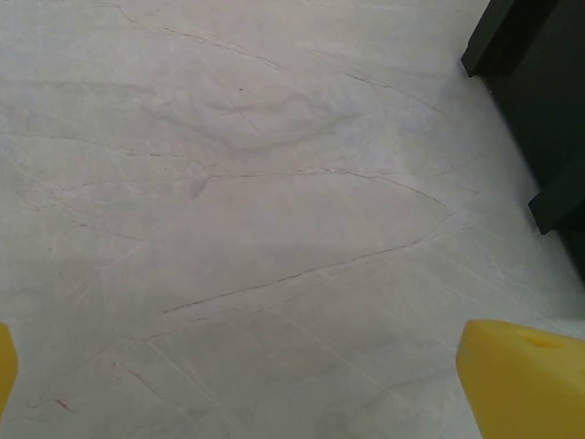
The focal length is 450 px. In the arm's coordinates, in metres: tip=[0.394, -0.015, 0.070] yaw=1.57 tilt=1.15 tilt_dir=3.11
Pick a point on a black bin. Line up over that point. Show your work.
Black bin: at (534, 47)
Going straight down, the gripper lands at: (226, 407)
Gap right in the image ~ 0.129 m
Gap up in the image ~ 0.128 m
Image right, in the arm's axes = (cos(yaw), sin(yaw)) = (cos(1.57), sin(1.57)) = (0.001, 1.000)
Image up, in the arm's axes = (-sin(yaw), cos(yaw)) = (-1.000, 0.001)
Move = gap right * image right + gap up * image up = 0.129 * (0.001, 1.000) + 0.128 * (-1.000, 0.001) = (-0.128, 0.129) m
Target = tip + move = (0.394, -0.015) + (-0.128, 0.129) = (0.266, 0.114) m
Distance to move = sqrt((-0.128)**2 + 0.129**2) = 0.182 m
Lined up already (within 0.02 m)? 0.182 >= 0.02, so no
